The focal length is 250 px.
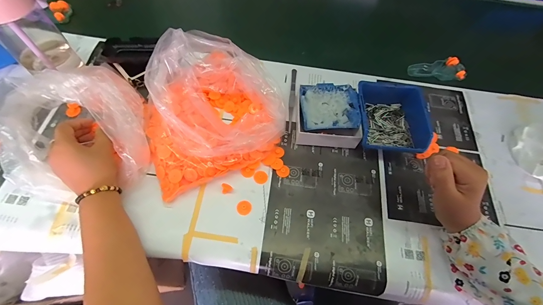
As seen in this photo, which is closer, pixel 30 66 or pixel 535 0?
pixel 30 66

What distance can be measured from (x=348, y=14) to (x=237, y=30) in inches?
17.03

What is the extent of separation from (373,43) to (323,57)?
0.204 metres

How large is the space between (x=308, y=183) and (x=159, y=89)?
28.1 centimetres

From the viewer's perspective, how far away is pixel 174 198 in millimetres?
389

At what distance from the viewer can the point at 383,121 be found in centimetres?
47.3

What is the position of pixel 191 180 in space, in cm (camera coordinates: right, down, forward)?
(-12.4, 4.4, 39.6)

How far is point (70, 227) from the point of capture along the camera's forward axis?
1.208ft

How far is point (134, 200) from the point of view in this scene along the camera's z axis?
1.275 ft

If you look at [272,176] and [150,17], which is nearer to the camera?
[272,176]

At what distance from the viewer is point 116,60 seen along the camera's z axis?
0.467 meters

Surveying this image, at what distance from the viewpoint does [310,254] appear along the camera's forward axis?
372 mm

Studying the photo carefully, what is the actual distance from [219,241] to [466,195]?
1.085ft

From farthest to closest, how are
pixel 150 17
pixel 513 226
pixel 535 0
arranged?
pixel 150 17 → pixel 535 0 → pixel 513 226

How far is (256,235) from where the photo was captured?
379mm

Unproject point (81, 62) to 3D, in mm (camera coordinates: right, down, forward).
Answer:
(-358, -169, 479)

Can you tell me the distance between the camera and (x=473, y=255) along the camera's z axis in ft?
1.077

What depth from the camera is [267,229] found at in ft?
1.265

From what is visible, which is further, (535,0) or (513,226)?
(535,0)

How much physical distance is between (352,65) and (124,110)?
1.007m

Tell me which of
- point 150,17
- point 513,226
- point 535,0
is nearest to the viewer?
point 513,226

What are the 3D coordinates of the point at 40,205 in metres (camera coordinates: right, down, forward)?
(-0.345, 0.079, 0.380)
